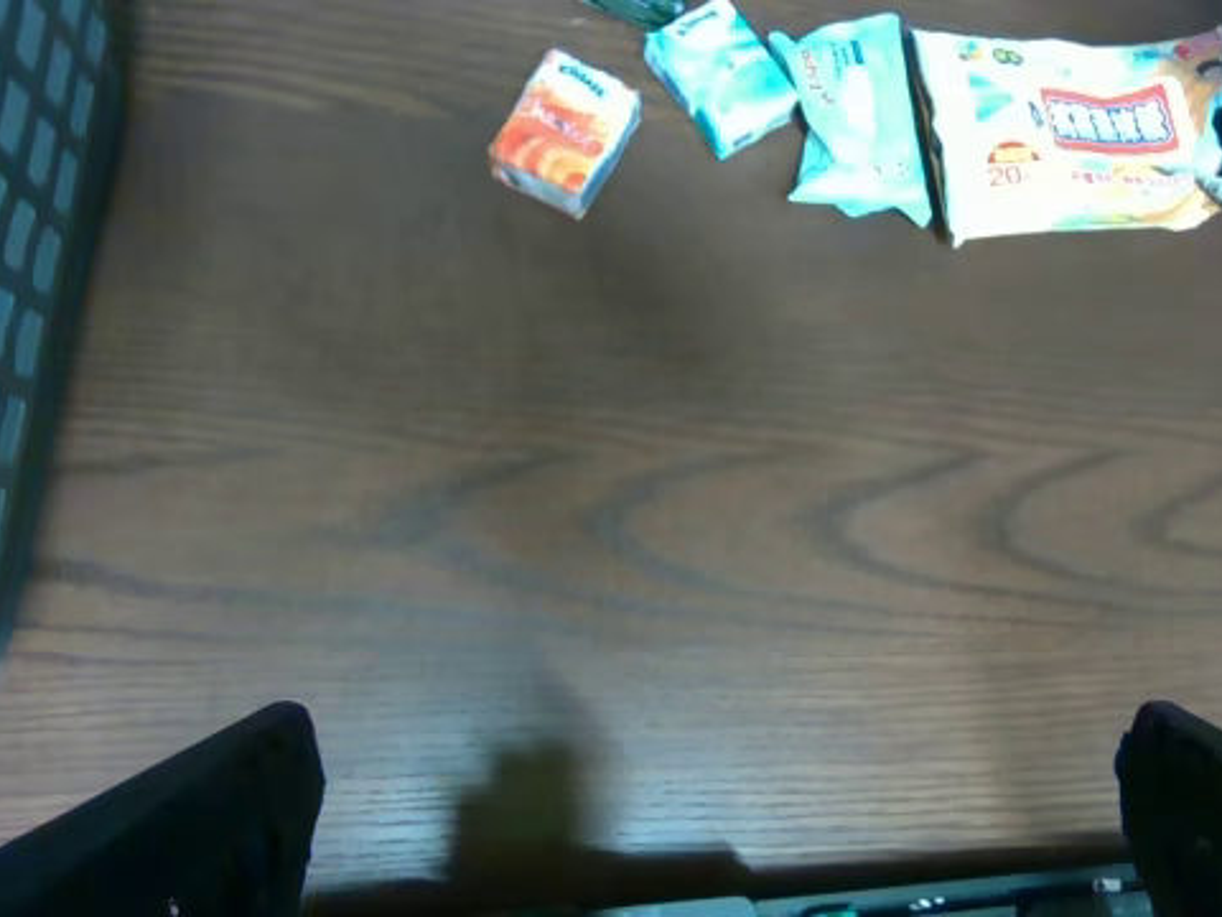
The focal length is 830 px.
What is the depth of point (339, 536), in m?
0.383
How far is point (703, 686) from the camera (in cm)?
39.9
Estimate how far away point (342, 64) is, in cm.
42.9
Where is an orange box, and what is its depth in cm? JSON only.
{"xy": [571, 123], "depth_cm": 41.6}
